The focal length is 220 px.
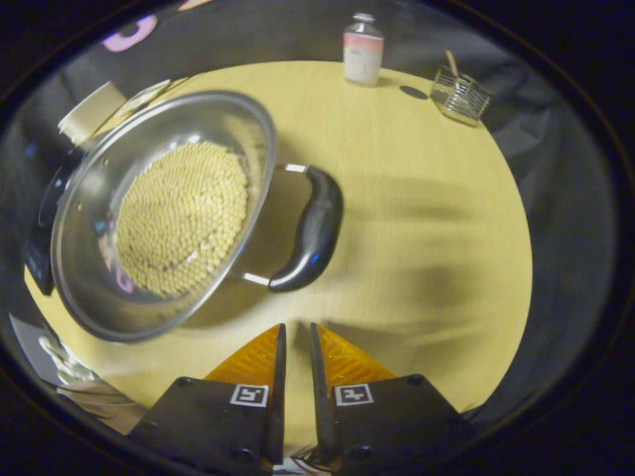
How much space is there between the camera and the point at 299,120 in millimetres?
239

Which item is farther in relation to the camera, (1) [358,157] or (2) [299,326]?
(1) [358,157]

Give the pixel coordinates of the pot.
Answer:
[87,219]

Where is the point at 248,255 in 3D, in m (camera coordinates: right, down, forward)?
(-0.060, 0.017, 0.178)

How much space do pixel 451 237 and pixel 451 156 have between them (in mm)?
132

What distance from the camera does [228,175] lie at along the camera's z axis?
0.19 m

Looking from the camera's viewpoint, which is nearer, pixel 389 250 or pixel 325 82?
pixel 389 250

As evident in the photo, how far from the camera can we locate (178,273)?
16.4 cm

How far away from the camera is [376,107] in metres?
0.25

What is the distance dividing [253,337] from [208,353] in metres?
0.05

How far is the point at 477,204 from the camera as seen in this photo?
0.640ft

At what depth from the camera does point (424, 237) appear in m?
0.18

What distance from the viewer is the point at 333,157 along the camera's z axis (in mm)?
214

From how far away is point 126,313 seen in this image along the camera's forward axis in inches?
5.04

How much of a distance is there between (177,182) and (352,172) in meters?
0.19

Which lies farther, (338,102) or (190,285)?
(338,102)

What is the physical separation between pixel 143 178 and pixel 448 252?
0.36 meters

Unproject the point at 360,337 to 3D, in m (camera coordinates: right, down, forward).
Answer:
(0.037, 0.091, 0.154)
